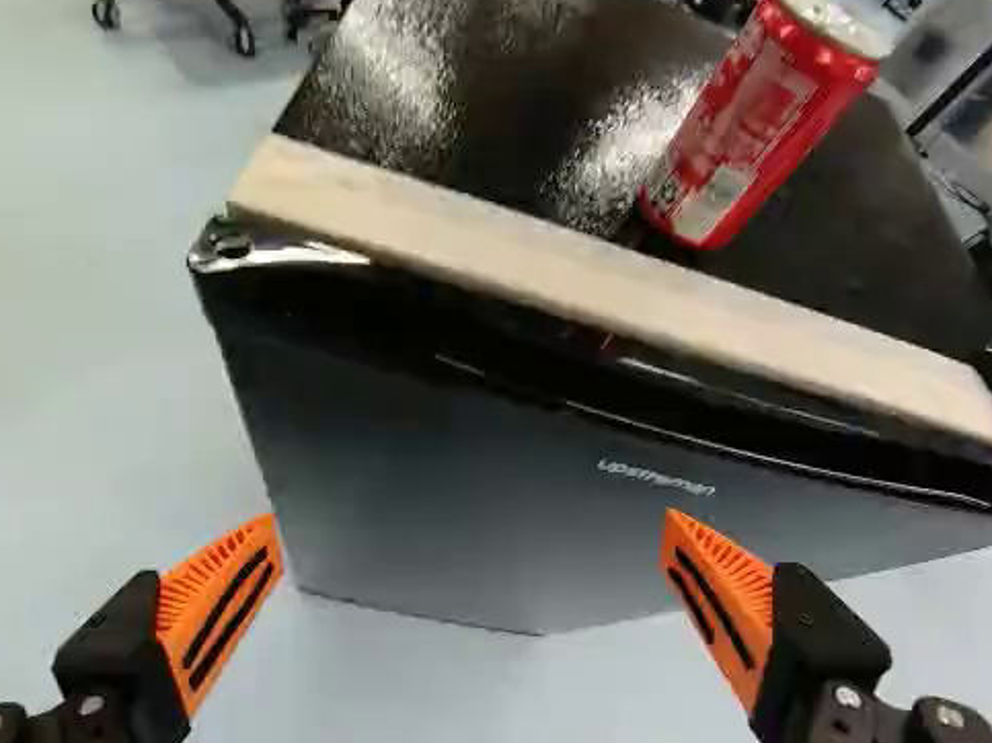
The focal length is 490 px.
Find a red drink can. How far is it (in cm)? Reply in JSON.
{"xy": [762, 130], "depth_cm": 21.5}
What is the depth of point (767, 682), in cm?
11.7
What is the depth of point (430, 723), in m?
0.824
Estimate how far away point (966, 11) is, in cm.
219.6
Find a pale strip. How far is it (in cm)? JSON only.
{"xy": [617, 298], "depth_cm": 23.4}
